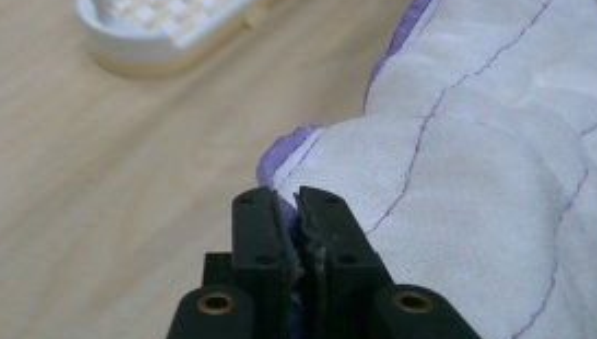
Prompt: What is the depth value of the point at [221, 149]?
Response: 0.215 metres.

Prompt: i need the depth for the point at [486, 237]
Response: 0.105 metres.

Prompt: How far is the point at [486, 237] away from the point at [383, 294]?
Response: 0.044 metres.

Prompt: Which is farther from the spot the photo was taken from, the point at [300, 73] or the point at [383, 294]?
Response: The point at [300, 73].

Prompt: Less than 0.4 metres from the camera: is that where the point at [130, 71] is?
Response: Yes.

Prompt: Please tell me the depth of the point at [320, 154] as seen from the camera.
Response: 0.134 metres.

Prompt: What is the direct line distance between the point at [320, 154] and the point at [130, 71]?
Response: 0.141 metres.

